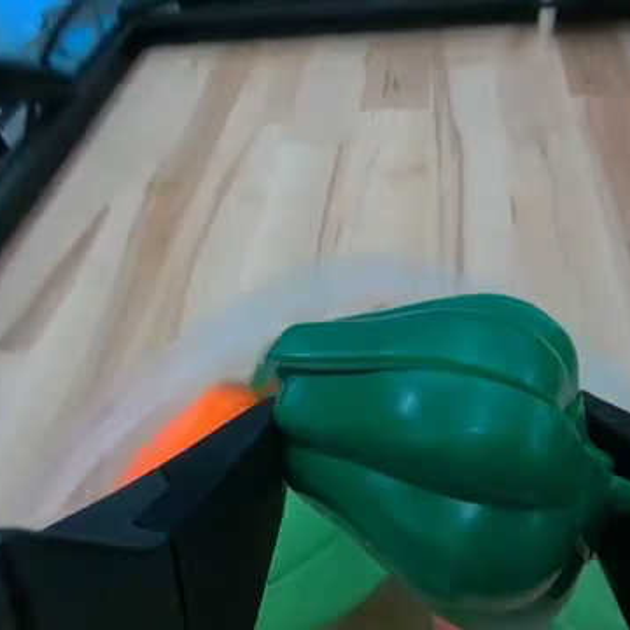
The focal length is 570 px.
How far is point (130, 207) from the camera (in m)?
0.319
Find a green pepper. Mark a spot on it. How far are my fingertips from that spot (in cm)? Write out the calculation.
Where the fingertips would meet: pixel (424, 420), depth ≈ 11.0 cm
Green pepper: pixel (445, 461), depth ≈ 7.6 cm
Ahead = object depth − fingertip depth = 7.6 − 11.0 = -3.4 cm
Right of the fingertips ≈ 0.0 cm
Down from the fingertips ≈ 0.0 cm
Distance = √(ahead² + right² + down²) = √((-3.4)² + 0.0² + 0.0²) = 3.4 cm
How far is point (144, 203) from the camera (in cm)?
31.9
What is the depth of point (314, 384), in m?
0.093
